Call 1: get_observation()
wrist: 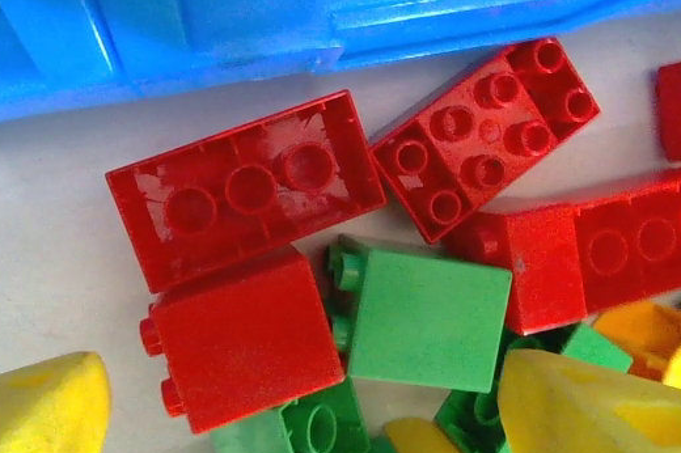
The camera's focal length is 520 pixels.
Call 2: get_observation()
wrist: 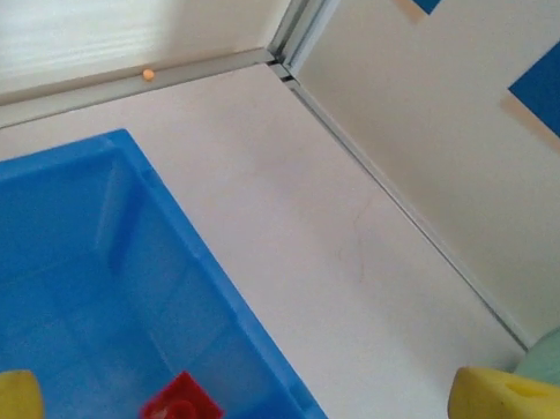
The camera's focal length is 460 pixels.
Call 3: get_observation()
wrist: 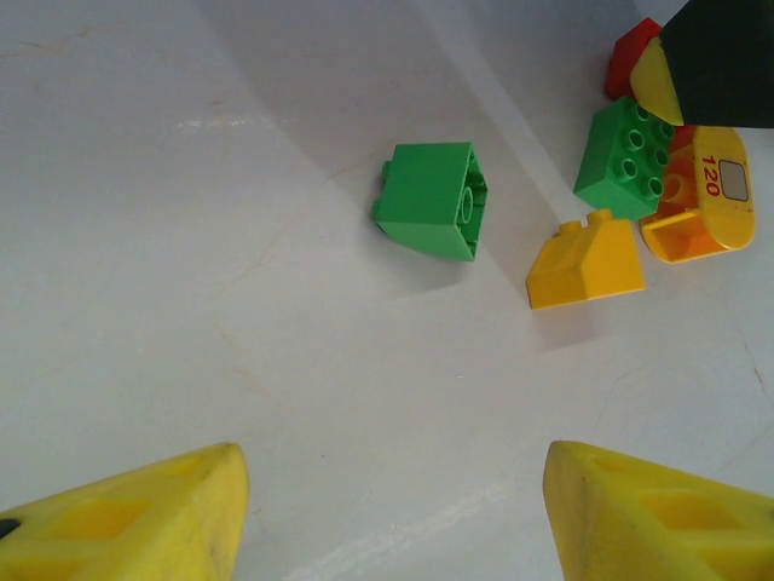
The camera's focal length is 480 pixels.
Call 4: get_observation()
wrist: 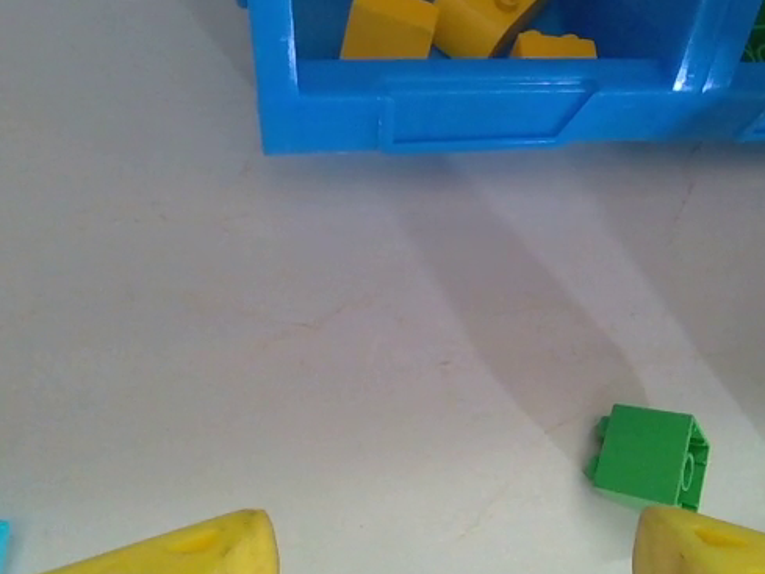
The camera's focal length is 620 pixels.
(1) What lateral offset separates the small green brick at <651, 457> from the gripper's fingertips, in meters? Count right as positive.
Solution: +0.068
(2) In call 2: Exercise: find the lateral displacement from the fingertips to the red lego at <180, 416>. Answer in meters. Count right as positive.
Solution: -0.034
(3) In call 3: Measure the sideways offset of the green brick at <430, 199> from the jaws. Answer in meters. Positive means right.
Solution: +0.012
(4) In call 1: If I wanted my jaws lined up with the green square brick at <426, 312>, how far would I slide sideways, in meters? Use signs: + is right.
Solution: +0.031
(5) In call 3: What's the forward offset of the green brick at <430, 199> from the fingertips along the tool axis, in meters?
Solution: 0.088
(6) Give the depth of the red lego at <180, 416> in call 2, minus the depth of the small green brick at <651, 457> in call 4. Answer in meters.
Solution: 0.046
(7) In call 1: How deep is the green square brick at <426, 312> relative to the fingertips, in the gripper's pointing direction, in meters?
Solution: 0.032
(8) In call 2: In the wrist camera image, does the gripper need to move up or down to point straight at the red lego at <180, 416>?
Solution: down
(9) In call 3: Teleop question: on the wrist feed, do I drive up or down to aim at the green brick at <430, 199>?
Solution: up
